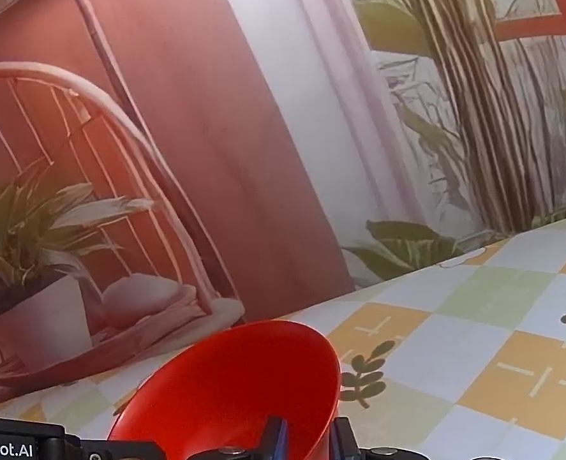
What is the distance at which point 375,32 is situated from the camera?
38.5cm

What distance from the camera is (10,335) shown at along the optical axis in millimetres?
481

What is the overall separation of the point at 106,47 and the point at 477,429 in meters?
0.391

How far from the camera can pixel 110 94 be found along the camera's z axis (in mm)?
389

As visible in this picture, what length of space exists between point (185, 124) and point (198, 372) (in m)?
0.261

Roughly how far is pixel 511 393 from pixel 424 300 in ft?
0.334

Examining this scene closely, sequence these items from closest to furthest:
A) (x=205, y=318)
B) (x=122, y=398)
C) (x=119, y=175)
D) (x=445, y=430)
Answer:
1. (x=445, y=430)
2. (x=122, y=398)
3. (x=119, y=175)
4. (x=205, y=318)

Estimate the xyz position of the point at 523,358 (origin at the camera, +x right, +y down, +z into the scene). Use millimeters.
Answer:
(116, 58, 202)

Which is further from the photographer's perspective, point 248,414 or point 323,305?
point 323,305

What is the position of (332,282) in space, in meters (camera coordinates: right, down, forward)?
(0.048, 0.051, 0.467)

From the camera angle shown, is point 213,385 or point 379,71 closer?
point 213,385

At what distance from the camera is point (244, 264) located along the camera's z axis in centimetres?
46.6

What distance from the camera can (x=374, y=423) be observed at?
0.209m

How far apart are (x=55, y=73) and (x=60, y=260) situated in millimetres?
189

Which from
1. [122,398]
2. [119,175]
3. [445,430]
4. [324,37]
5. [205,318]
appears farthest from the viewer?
[205,318]

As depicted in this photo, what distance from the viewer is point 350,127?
0.415m

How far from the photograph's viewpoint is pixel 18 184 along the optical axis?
41.2cm

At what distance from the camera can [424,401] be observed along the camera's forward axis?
0.682ft

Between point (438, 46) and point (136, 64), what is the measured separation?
0.257 metres

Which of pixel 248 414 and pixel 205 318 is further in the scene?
pixel 205 318

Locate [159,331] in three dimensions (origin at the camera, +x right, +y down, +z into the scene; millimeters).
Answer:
(-130, 103, 482)

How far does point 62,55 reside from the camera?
0.369 meters

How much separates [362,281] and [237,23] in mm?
269
